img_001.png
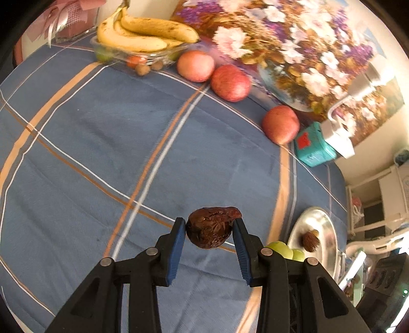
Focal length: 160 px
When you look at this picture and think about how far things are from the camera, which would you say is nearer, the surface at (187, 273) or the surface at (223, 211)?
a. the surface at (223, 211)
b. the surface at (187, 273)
a
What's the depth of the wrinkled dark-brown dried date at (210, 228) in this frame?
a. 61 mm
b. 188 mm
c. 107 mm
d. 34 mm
c
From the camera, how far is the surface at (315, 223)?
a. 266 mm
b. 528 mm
a
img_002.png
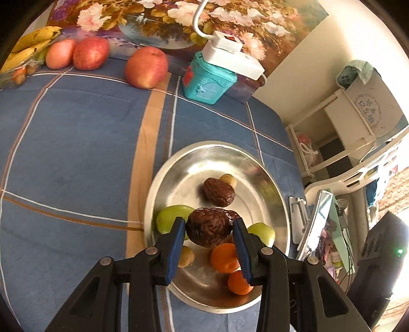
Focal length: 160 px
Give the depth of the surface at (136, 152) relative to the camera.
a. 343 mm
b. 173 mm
b
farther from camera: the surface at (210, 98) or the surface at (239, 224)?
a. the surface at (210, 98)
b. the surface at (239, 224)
a
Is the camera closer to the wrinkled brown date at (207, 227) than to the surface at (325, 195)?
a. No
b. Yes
b
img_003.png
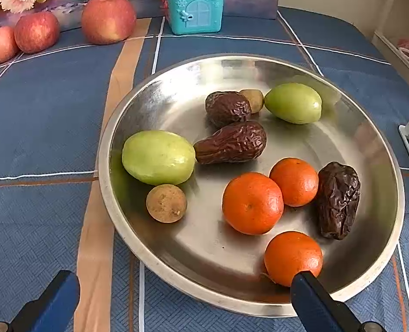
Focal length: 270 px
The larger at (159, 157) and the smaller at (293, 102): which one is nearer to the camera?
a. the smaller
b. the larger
b
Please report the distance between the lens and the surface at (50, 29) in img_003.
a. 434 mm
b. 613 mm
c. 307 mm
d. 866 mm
c
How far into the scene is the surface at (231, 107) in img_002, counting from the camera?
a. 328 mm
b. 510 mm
a
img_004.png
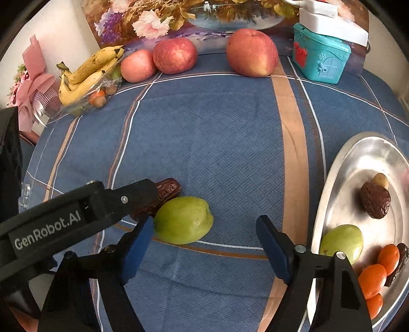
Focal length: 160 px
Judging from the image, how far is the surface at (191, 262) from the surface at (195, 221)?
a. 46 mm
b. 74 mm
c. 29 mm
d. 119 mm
a
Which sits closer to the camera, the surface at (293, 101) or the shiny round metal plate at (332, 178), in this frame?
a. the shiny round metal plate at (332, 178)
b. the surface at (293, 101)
a
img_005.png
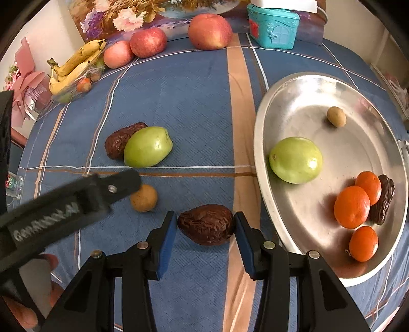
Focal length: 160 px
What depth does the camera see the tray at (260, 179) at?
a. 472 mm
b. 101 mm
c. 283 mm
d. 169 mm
b
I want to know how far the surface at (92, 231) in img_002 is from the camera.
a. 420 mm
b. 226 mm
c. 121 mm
c
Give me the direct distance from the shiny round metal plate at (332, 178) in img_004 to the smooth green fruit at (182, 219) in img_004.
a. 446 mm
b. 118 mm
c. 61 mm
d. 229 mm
b
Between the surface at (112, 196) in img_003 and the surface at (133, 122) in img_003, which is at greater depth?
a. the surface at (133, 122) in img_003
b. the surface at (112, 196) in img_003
a
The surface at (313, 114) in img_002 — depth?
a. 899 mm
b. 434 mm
b
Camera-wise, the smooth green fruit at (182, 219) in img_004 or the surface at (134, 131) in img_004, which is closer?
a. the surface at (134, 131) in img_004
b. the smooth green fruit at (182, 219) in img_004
b
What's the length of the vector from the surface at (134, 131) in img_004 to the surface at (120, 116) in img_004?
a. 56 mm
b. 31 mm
a
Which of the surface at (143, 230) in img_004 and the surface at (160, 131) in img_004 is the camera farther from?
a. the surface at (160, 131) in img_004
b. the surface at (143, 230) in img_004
a
